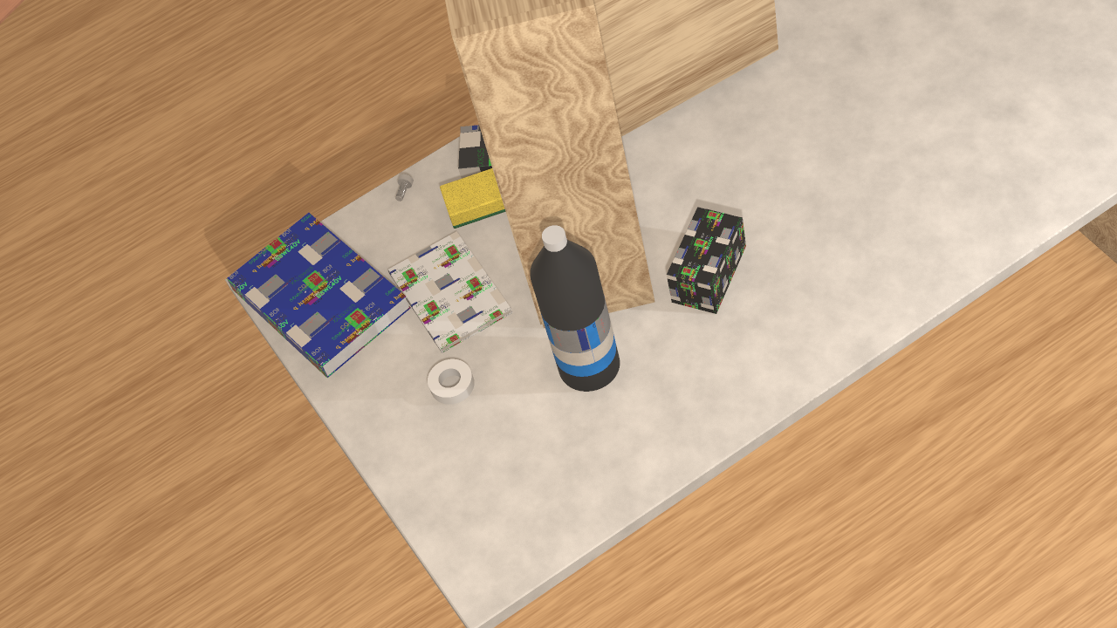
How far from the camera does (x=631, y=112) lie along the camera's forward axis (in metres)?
2.644

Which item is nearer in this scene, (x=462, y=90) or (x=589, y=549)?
(x=589, y=549)

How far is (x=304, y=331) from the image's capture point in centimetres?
252.8

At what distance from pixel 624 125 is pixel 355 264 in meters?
0.462

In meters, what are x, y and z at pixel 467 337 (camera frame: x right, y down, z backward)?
(-0.132, 0.033, -2.513)

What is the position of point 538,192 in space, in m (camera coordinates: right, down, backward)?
(-0.025, -0.157, -2.251)

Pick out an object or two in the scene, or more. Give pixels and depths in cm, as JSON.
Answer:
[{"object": "box", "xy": [706, 260], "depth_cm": 243.4}]

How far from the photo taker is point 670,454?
2.353 meters

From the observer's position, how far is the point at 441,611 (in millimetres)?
2961

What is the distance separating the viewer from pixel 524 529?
7.629 feet

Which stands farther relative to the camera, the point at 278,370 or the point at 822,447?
the point at 278,370

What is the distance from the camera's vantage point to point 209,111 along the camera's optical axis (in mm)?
3701

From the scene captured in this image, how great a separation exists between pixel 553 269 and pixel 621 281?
238 mm

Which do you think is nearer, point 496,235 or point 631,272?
point 631,272

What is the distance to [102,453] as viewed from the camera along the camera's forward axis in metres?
3.254

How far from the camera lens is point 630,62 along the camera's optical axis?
2.561 metres

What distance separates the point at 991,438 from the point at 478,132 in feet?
3.399

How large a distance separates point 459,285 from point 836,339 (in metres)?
0.555
